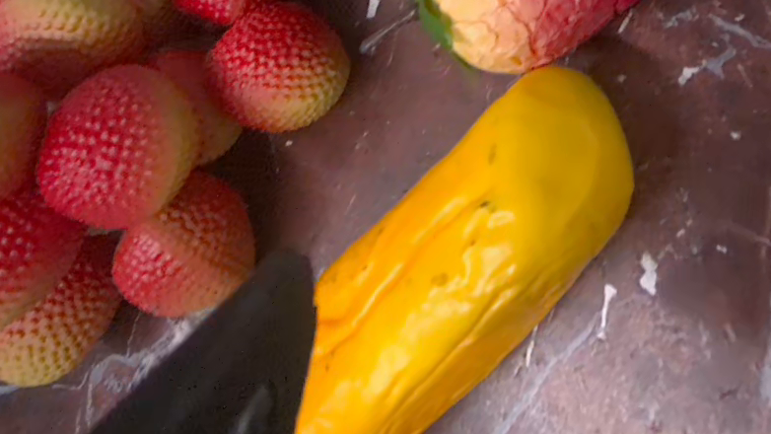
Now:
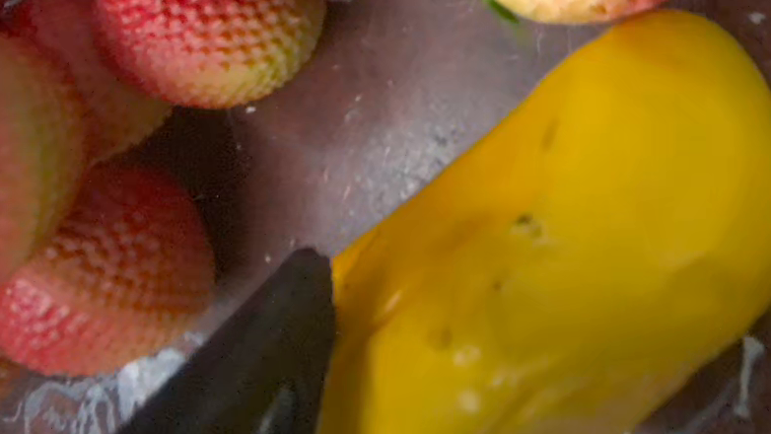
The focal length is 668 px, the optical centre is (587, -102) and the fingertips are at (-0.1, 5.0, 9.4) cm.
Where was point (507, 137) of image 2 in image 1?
[464, 154]
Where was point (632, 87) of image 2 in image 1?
[539, 117]
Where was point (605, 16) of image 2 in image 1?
[520, 66]
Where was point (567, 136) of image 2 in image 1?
[502, 153]
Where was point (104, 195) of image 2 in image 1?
[195, 186]
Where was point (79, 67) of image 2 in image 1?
[194, 96]
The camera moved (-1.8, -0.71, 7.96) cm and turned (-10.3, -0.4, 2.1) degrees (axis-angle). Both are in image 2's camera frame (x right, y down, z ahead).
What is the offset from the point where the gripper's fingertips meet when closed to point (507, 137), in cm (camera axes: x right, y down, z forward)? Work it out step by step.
Same point in image 1: (464, 154)
Lens distortion: small, but non-square pixels can throw off triangulation
Estimated depth: about 10.1 cm
Right of the camera: about -1.2 cm
Down from the camera: about 3.4 cm
From the fingertips = (right, down, depth) - fingertips = (-1.2, 3.4, 10.1) - (-0.1, 5.0, 9.4) = (-1.1, -1.6, 0.7) cm
Between the fingers? maybe
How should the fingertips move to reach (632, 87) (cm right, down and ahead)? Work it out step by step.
Same point in image 1: (539, 117)
Lens distortion: small, but non-square pixels can throw off triangulation
Estimated depth: about 9.7 cm
Right of the camera = (x - centre x) * depth / focal length = (632 - 587) * 9.7 / 668 = 0.7 cm
Down from the camera = (y - centre y) * depth / focal length = (87 - (-102)) * 9.7 / 668 = 2.7 cm
From the fingertips = (right, down, depth) - fingertips = (0.7, 2.7, 9.7) - (-0.1, 5.0, 9.4) = (0.8, -2.3, 0.3) cm
Between the fingers? no
